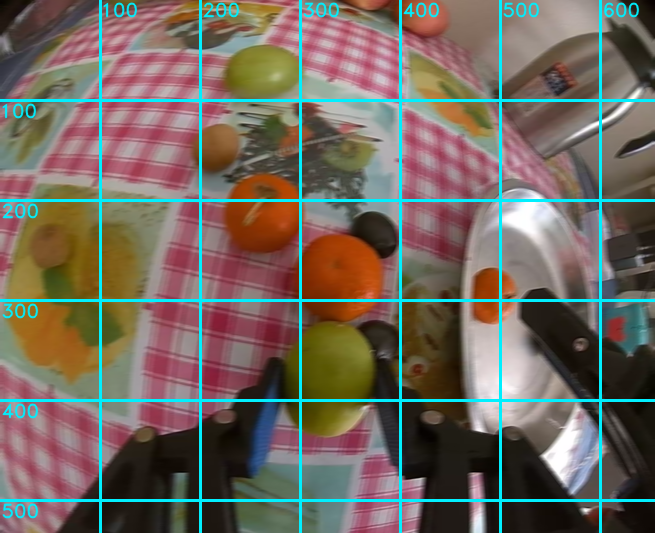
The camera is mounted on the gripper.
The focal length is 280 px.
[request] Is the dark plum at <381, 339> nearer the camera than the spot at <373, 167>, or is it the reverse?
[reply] The dark plum at <381, 339>
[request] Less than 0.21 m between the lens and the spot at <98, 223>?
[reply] Yes
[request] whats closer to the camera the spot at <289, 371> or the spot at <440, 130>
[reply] The spot at <289, 371>
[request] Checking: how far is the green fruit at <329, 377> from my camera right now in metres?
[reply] 0.095 m
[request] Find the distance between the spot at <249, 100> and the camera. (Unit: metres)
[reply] 0.155 m
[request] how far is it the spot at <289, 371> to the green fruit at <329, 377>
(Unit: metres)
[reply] 0.017 m
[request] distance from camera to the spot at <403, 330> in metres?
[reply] 0.153 m
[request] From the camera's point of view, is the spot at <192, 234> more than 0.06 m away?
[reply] Yes
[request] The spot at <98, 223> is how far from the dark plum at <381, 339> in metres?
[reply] 0.164 m
